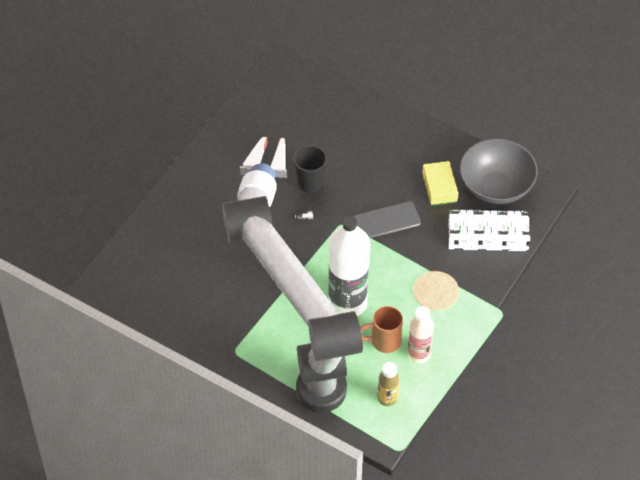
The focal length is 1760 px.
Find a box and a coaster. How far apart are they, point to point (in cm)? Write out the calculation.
Box: pixel (488, 230), depth ≈ 408.0 cm
Coaster: pixel (435, 290), depth ≈ 402.6 cm
Difference in the image plane ≈ 18.7 cm
Depth difference = 408.0 - 402.6 = 5.4 cm
Straight-line distance = √(difference in the image plane² + depth difference²) = √(18.7² + 5.4²) = 19.5 cm
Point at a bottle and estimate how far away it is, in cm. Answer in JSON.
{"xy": [420, 336], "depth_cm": 382.9}
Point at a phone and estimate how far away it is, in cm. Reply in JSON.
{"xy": [388, 219], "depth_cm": 413.6}
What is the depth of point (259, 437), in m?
3.570
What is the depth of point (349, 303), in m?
3.936
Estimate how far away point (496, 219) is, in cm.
409.8
